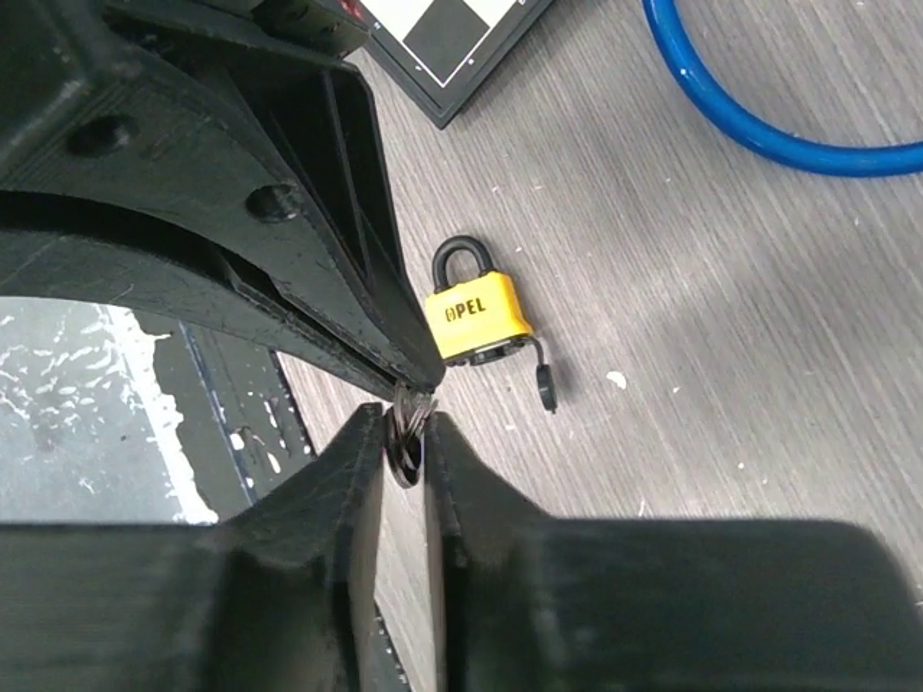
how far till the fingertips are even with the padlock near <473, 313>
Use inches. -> 5 inches
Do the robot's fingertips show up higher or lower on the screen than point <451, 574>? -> Higher
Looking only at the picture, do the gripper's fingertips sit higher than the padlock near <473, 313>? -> No
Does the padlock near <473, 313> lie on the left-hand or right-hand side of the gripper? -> Right
